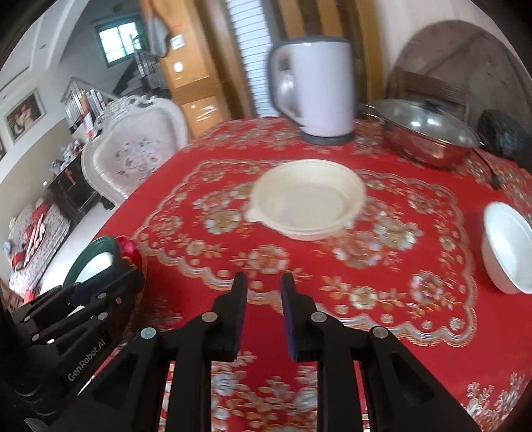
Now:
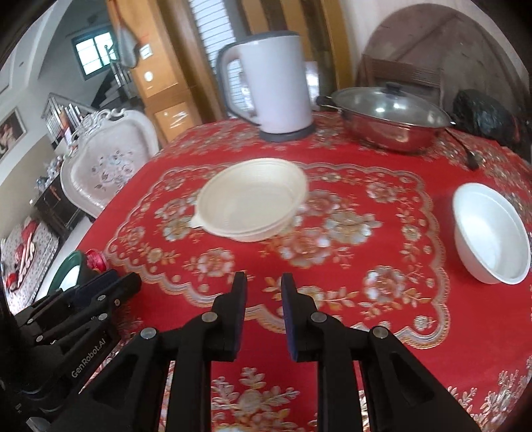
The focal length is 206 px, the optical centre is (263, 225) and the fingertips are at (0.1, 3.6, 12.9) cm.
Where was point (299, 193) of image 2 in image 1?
[356, 198]
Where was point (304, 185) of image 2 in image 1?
[361, 190]
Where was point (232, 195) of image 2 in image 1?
[284, 192]
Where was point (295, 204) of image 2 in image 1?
[353, 207]
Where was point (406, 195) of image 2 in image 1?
[442, 208]
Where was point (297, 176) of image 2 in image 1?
[352, 181]
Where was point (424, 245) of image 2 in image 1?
[457, 255]
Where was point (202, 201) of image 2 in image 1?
[258, 196]
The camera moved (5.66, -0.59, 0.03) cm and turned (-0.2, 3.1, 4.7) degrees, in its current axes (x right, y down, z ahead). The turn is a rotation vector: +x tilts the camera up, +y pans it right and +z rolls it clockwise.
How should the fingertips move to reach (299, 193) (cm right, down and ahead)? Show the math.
Same point in image 1: (356, 198)
Lens distortion: too large to triangulate
Depth ≈ 22.9 cm
Right of the camera = (x - centre x) * depth / focal length = (299 - 263) * 22.9 / 206 = 4.0 cm
Down from the camera = (y - centre y) * depth / focal length = (193 - 225) * 22.9 / 206 = -3.6 cm
From the fingertips = (right, down, depth) - fingertips = (4.0, -3.6, 22.9) - (0.1, 3.6, 12.9) = (3.9, -7.2, 10.0) cm
Would closing now pinch that exact spot? no
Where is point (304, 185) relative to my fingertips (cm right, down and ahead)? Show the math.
Same point in image 1: (361, 190)
Lens distortion: too large to triangulate
Depth ≈ 23.6 cm
Right of the camera ≈ 4.8 cm
Down from the camera ≈ -4.8 cm
From the fingertips = (right, down, depth) - fingertips = (4.8, -4.8, 23.6) - (0.1, 3.6, 12.9) = (4.7, -8.4, 10.7) cm
Would closing now pinch that exact spot? no
